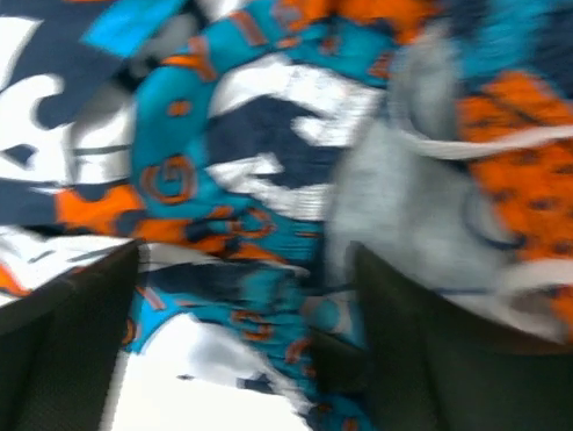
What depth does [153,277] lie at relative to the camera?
0.16 metres

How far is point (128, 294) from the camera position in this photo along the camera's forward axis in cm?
12.5

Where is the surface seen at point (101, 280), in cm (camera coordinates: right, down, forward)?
(-4.4, 1.5, 10.6)

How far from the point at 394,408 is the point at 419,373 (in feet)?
0.06

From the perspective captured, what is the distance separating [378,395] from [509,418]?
53mm

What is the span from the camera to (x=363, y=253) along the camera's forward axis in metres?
0.13

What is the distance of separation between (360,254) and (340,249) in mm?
36

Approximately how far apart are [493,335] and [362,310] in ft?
0.16

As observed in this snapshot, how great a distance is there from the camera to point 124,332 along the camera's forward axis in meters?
0.12

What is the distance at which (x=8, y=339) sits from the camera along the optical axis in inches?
2.74

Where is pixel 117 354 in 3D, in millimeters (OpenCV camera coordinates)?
(-44, 36, 118)

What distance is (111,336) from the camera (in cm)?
11.3

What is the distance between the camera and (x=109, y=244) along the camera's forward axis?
0.17 m

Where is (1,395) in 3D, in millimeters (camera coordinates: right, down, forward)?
(-42, 26, 65)

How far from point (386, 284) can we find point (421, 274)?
62mm

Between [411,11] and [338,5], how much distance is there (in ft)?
0.08

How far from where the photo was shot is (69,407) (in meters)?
0.09

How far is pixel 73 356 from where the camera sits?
0.09m
